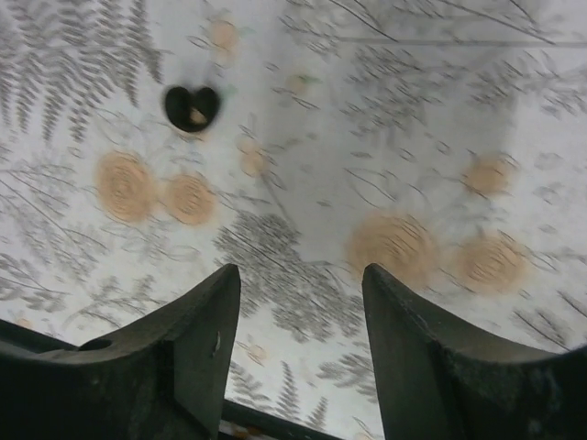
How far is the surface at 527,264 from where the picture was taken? The surface at 527,264 sits about 16.4 cm away.
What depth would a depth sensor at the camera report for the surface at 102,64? 20.7 cm, roughly.
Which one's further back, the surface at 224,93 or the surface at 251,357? I'd go with the surface at 251,357.
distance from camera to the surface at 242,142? Close to 19.2 cm.
